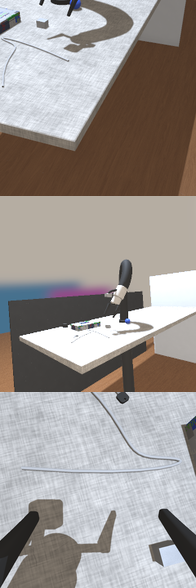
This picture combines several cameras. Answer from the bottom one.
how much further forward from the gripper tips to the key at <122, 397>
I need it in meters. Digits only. 0.190
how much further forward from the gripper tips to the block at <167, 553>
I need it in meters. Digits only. 0.040
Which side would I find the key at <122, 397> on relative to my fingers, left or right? right
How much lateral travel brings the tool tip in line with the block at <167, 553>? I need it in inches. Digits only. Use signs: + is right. 3.5
